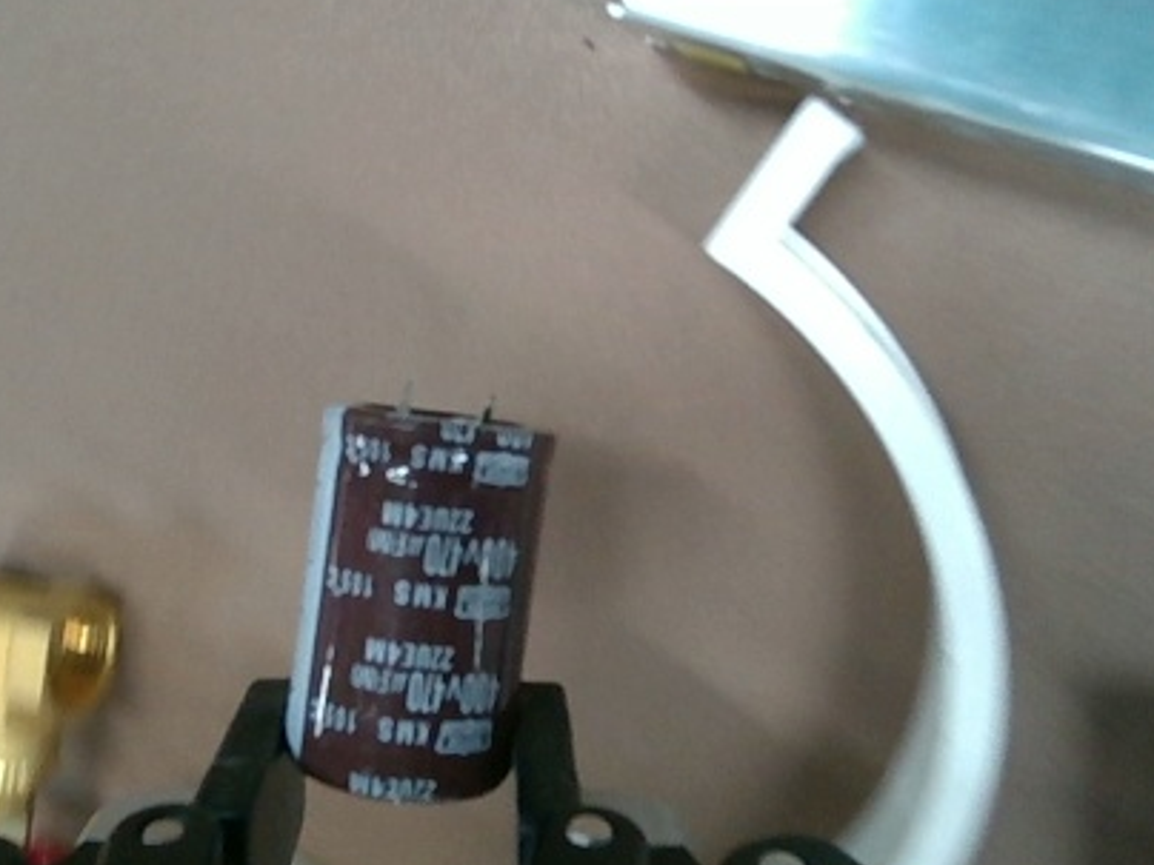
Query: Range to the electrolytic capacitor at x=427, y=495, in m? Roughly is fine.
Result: Estimated at 0.13 metres.
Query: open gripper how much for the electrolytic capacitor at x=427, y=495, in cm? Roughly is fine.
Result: I'd put it at 3 centimetres.
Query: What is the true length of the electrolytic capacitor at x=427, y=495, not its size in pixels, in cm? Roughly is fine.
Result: 5 centimetres.
